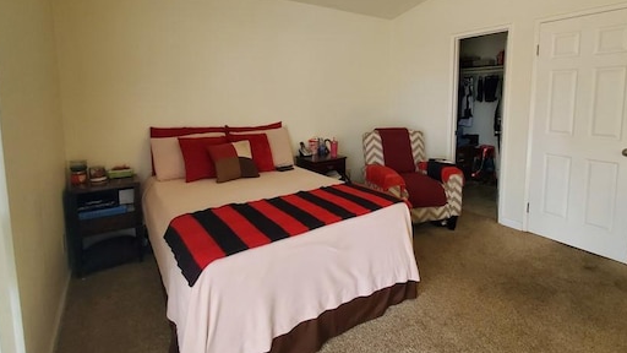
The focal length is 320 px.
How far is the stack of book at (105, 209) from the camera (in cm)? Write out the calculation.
Opposite edges: (77, 212), (133, 204)
True span ≈ 43.1 cm
Apparent span = √((133 − 77)² + (212 − 204)²) = 57 px
Distance = focal length × true span / apparent span = 320 × 43.1 / 57 = 242.0 cm
